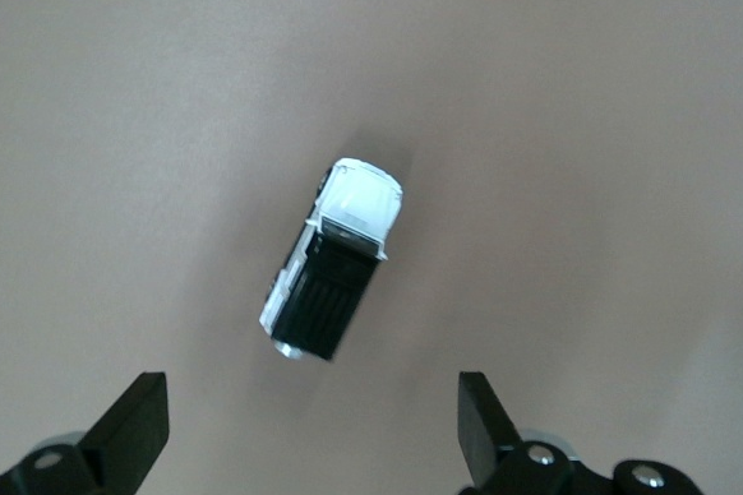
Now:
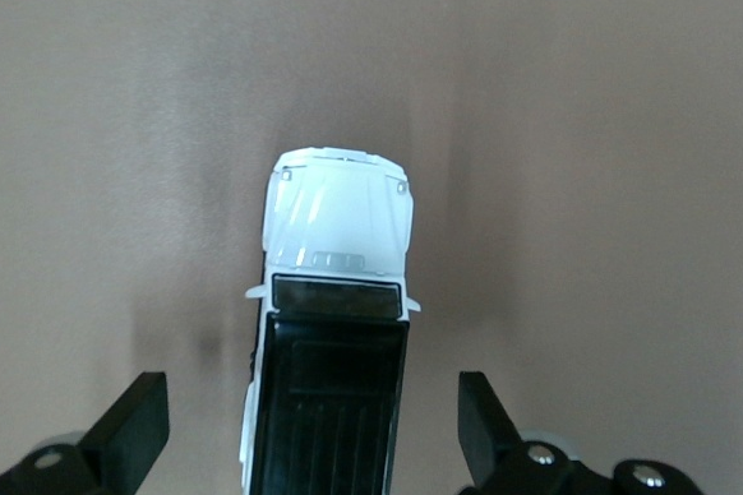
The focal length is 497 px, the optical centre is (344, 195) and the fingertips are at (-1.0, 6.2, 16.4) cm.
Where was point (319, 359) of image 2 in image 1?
[334, 262]
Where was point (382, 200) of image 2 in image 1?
[385, 199]
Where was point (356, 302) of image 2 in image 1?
[358, 243]
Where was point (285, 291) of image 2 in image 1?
[326, 226]
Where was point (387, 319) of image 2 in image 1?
[370, 255]
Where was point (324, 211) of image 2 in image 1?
[356, 195]
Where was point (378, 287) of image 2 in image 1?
[370, 241]
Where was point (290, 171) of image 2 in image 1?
[346, 169]
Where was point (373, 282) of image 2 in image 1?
[368, 237]
